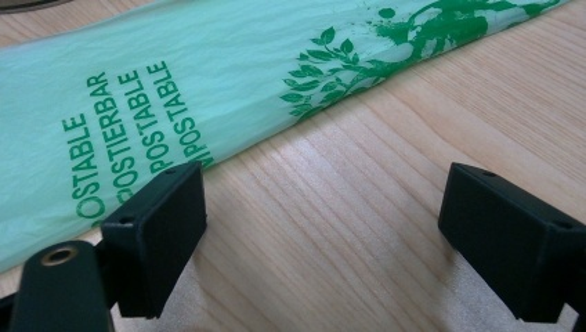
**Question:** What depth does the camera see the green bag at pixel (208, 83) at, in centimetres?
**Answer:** 13.0 centimetres

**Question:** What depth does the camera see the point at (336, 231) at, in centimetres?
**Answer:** 10.0 centimetres

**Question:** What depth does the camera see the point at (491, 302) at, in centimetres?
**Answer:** 8.9 centimetres

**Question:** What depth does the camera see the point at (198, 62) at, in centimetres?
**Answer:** 13.6 centimetres

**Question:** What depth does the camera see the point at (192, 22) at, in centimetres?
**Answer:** 14.9 centimetres

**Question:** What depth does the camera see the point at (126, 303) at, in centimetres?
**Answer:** 6.3 centimetres

